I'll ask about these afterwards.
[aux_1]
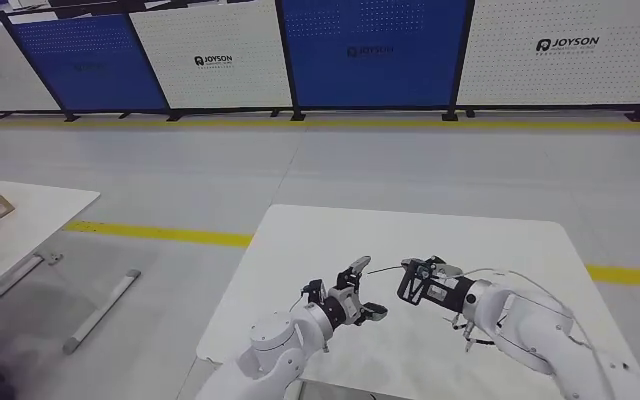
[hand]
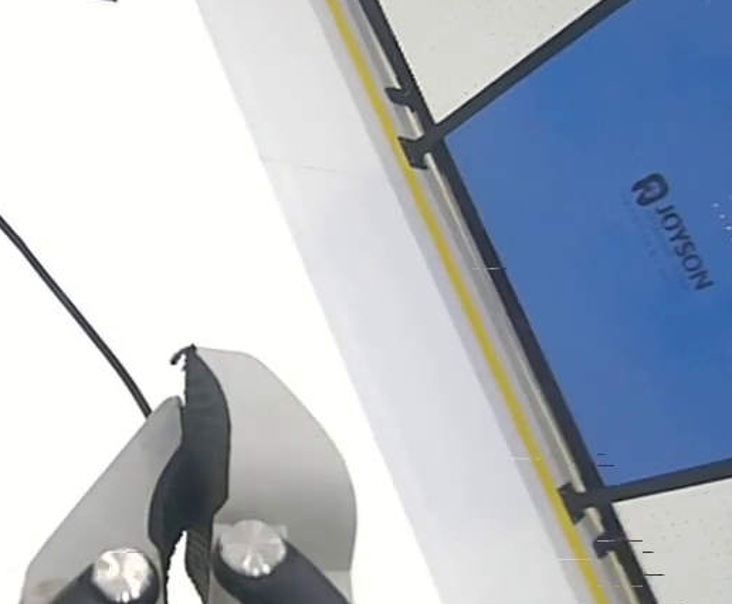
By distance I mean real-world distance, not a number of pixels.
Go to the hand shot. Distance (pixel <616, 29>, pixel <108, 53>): 2.20 m
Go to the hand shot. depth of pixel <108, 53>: 0.51 m
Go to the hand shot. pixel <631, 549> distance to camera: 2.40 m
